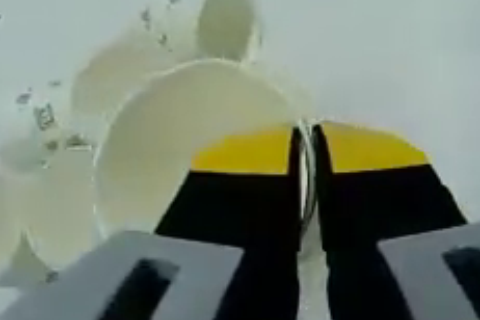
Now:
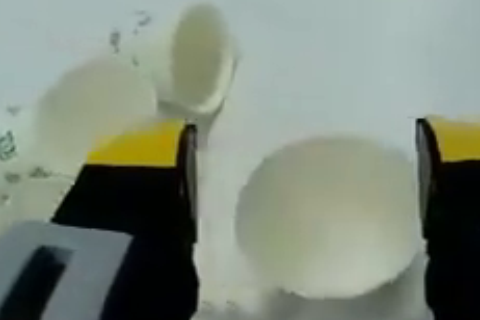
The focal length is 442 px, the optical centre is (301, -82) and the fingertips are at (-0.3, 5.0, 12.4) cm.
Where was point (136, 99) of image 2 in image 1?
[164, 74]
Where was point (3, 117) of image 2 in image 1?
[44, 91]
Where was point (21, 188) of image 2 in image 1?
[59, 154]
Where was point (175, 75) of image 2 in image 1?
[201, 50]
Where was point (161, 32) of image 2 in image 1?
[189, 8]
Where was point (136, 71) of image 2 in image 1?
[164, 47]
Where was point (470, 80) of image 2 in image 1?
out of view
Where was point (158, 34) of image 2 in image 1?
[187, 10]
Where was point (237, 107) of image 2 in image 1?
[261, 79]
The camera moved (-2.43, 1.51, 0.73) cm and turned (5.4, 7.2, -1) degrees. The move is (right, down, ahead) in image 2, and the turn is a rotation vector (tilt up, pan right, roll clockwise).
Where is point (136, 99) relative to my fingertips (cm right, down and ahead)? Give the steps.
In image 1: (164, 74)
Lens distortion: too large to triangulate
Estimated depth ≈ 20.0 cm
Right of the camera ≈ -8.4 cm
Down from the camera ≈ 9.2 cm
Offset = (right, down, depth) - fingertips = (-8.4, 9.2, 20.0) - (-0.3, 5.0, 12.4) = (-8.1, 4.2, 7.6) cm
Between the fingers? no
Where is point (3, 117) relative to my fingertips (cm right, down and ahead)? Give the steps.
In image 1: (44, 91)
Lens distortion: too large to triangulate
Estimated depth ≈ 21.7 cm
Right of the camera ≈ -19.4 cm
Down from the camera ≈ 13.0 cm
Offset = (right, down, depth) - fingertips = (-19.4, 13.0, 21.7) - (-0.3, 5.0, 12.4) = (-19.1, 8.0, 9.3) cm
Between the fingers? no
